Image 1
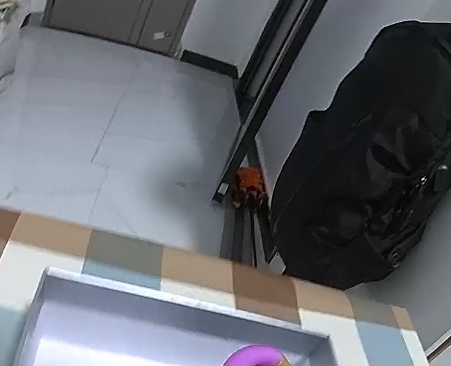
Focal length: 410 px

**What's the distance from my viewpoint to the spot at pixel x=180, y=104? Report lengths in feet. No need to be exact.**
about 6 feet

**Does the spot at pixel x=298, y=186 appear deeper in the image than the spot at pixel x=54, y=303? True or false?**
true

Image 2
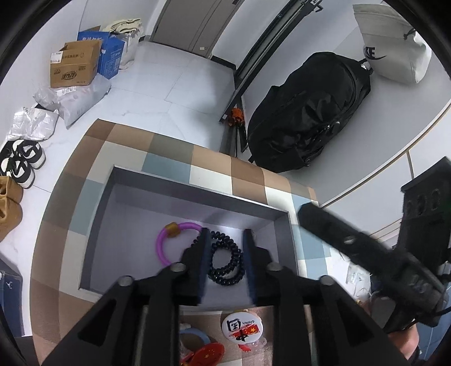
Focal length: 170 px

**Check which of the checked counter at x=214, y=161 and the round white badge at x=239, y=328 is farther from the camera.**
the checked counter

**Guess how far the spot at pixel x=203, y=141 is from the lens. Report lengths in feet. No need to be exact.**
about 3 feet

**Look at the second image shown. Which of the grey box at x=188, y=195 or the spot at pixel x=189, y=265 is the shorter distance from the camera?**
the spot at pixel x=189, y=265

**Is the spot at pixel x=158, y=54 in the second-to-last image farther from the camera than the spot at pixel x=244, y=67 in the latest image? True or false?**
true

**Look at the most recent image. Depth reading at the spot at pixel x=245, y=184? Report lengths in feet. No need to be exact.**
about 1 foot

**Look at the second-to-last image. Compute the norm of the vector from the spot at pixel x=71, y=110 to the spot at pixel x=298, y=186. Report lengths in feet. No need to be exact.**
about 3 feet

